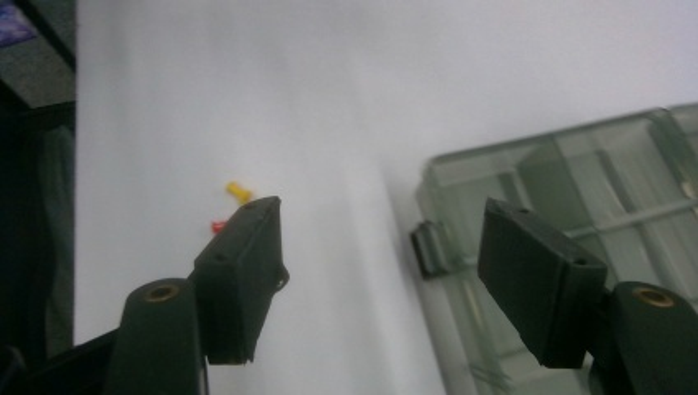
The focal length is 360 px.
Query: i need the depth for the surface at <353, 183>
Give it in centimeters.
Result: about 20.4 cm
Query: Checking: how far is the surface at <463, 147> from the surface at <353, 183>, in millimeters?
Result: about 71 mm
